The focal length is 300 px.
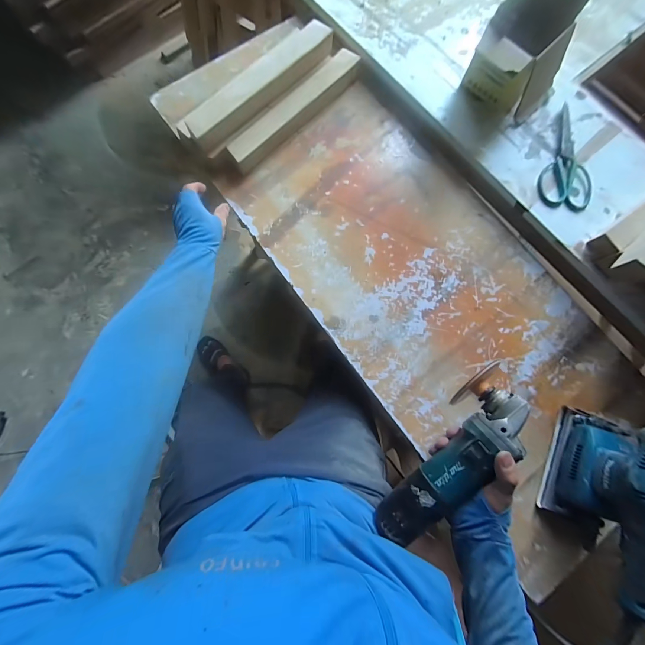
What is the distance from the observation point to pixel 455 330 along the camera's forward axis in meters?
0.580

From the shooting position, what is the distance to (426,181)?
2.096 feet

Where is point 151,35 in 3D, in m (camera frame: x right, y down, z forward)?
(-0.854, -1.429, 1.482)

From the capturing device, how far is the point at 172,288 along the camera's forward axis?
1.287 feet

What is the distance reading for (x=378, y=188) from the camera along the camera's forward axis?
2.073 ft

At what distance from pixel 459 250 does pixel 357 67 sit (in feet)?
1.527

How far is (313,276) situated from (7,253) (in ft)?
5.231

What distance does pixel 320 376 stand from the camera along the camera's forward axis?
2.721 ft

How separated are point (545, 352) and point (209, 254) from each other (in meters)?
0.639

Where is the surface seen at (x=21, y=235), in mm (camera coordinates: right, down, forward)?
(-1368, -397, 1352)

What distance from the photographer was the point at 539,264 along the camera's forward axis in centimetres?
60.2

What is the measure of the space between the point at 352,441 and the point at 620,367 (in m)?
0.540

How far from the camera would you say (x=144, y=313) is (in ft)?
1.127

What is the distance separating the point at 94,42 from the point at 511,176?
1.924 metres

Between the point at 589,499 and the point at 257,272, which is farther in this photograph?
the point at 257,272

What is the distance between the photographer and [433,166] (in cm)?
65.1

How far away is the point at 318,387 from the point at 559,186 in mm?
700

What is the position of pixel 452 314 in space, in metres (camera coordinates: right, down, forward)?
(0.255, -0.016, 0.584)

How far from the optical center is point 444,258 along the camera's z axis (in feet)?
1.995

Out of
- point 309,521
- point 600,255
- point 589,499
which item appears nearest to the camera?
point 309,521

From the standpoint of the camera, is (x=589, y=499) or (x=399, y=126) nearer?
(x=589, y=499)

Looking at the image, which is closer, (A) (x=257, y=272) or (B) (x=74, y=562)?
(B) (x=74, y=562)

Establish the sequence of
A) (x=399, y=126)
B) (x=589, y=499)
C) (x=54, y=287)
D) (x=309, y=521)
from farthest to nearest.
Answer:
(x=54, y=287), (x=399, y=126), (x=589, y=499), (x=309, y=521)
